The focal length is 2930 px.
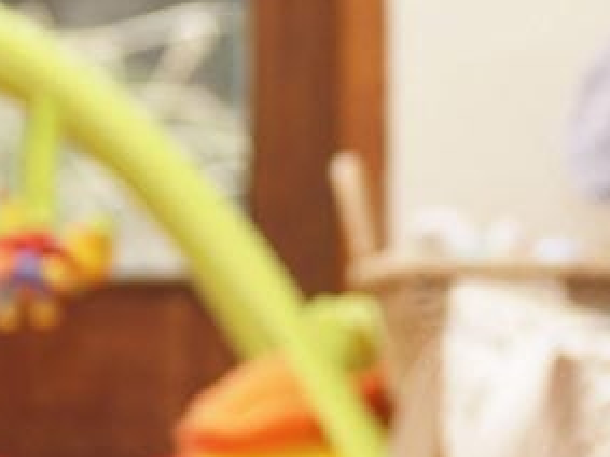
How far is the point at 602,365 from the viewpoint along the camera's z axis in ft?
7.53

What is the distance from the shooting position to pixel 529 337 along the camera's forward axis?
2.50 m

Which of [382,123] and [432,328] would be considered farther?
[382,123]

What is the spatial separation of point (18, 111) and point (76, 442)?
38 centimetres

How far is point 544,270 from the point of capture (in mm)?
2597

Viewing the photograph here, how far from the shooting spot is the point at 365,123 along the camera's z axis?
318cm

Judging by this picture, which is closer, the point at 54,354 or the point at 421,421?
the point at 421,421

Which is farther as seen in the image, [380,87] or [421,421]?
[380,87]

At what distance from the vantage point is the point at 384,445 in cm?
279

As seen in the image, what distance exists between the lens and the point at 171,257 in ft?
10.9

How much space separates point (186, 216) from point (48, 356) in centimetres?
53

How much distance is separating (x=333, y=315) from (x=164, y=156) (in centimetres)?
23

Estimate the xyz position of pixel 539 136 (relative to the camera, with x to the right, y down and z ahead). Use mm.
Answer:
(246, -96, 3066)

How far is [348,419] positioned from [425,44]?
0.54 metres

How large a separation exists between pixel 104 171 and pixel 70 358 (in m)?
0.21

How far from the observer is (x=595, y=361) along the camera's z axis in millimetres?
2297

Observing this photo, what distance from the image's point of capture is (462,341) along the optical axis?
101 inches

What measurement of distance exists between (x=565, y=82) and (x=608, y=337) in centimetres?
77

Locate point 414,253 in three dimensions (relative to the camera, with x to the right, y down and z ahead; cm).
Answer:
(10, 2, 271)

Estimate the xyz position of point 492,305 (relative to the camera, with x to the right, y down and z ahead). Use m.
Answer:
(0.16, 0.07, 2.57)

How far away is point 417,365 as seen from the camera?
105 inches
